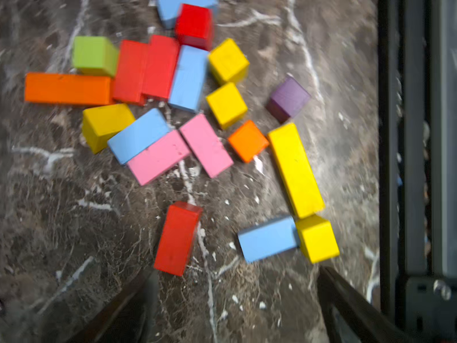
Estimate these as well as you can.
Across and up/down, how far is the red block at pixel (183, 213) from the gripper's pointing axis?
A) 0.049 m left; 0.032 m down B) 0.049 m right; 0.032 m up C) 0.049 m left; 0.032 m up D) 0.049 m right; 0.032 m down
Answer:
A)
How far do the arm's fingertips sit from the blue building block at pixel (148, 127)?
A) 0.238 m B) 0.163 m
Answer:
B)
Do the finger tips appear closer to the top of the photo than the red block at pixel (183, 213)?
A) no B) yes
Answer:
A)
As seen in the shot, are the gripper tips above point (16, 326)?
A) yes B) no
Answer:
A)
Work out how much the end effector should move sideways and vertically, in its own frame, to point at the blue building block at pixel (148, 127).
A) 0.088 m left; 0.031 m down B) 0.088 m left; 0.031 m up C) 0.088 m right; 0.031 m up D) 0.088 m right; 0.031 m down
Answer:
B)
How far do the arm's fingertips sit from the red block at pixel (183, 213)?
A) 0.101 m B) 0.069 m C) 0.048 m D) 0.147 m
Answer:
A)
